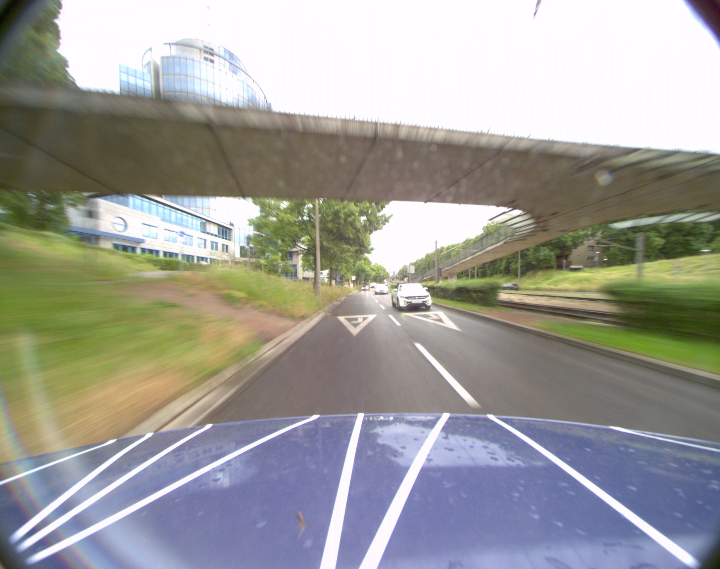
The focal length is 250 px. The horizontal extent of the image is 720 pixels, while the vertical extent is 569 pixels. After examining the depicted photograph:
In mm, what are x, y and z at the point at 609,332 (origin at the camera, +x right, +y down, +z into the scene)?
(6493, 1173, 6615)

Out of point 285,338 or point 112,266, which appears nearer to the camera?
point 285,338

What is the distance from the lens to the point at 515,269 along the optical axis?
5931 cm

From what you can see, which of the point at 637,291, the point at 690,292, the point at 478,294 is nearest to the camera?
the point at 690,292

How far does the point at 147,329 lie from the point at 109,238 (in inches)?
1550

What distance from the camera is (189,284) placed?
8.84m

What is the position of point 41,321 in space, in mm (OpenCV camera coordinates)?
(-4882, 520, 3863)

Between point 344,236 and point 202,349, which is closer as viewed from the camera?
point 202,349

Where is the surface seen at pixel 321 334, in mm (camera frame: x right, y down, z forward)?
(-1372, 1612, 8723)

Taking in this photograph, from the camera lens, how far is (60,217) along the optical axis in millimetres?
20748

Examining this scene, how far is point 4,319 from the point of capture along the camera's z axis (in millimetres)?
3376

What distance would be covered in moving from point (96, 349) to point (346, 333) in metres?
6.13

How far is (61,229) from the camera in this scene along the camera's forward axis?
21.2m

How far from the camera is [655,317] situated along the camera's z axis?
597cm

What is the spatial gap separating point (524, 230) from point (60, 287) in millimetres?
20363

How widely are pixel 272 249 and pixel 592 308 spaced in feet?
60.8

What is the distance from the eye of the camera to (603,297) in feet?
23.4

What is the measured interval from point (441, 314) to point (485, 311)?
2.06 m

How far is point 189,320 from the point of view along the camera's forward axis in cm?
553

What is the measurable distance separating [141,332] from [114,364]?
0.87 metres

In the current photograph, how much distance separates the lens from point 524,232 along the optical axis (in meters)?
17.5

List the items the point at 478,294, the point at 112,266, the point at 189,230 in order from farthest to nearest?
1. the point at 189,230
2. the point at 478,294
3. the point at 112,266

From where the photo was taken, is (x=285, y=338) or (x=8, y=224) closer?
(x=285, y=338)
